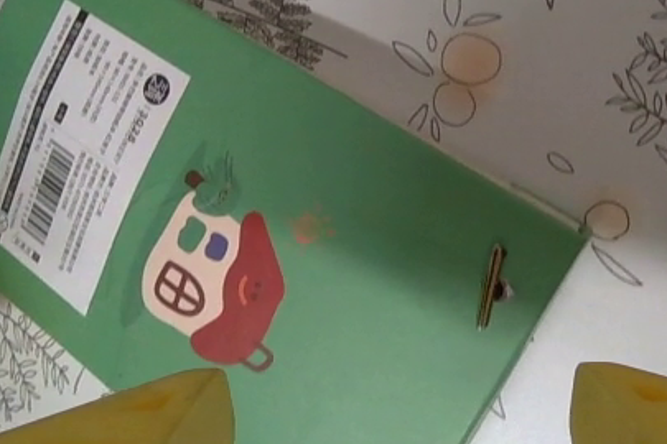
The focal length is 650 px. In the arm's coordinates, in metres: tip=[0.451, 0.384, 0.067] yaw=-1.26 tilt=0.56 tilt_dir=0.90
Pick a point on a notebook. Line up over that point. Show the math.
Notebook: at (289, 250)
Spot straight below the gripper: (450, 343)
Offset right in the image ≈ -0.033 m
Offset up in the image ≈ 0.017 m
Image right, in the arm's axes = (cos(yaw), sin(yaw)) = (cos(-1.26), sin(-1.26)) = (0.306, -0.952)
Image up, in the arm's axes = (-sin(yaw), cos(yaw)) = (0.952, 0.306)
Move = offset right · image right + offset up · image up = -0.033 · (0.306, -0.952) + 0.017 · (0.952, 0.306) = (0.006, 0.037) m
Goal = tip + move = (0.451, 0.384) + (0.006, 0.037) = (0.457, 0.421) m
Length of the move = √(0.006² + 0.037²) = 0.037 m
Lined up to begin with (within 0.02 m)? 0.037 ≥ 0.02, so no
